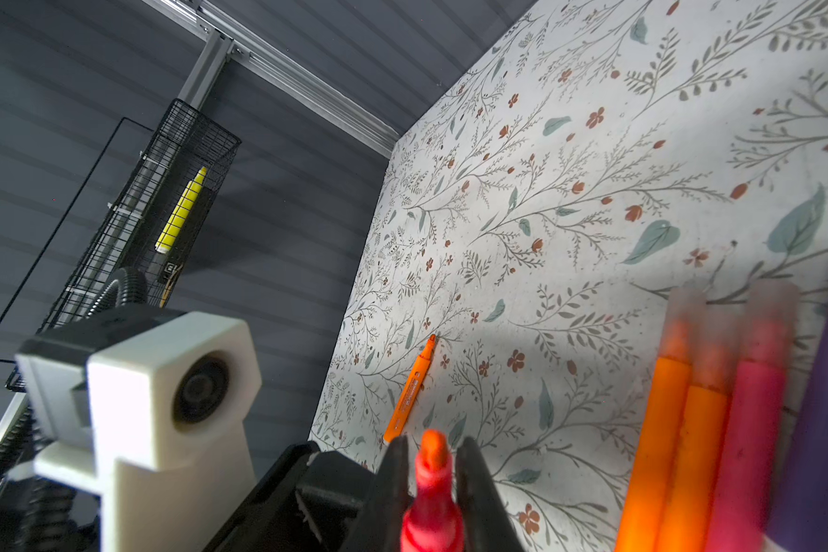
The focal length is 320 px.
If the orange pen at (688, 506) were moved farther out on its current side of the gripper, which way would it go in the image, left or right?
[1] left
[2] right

2

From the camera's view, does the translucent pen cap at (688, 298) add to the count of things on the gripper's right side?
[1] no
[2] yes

2

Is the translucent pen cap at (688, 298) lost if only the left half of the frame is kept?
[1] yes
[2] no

1

